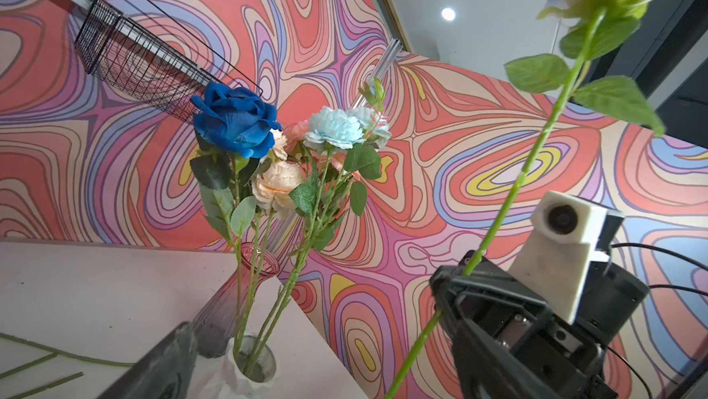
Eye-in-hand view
1. How far away along the pointing direction is the tall cream rose seen at (280, 179) from the gripper fingertips, in cm? Roughly is fine.
22 cm
2. From the camera, how far is the white vase, in cm? Roughly is fine.
29 cm
3. Shift needed to aim at the white vase, excluding any forward motion, in cm? Roughly is fine.
Left: 11 cm / down: 24 cm
4. Tell me whether the tall cream rose seen at (280, 179) is left or right of the end effector.
Left
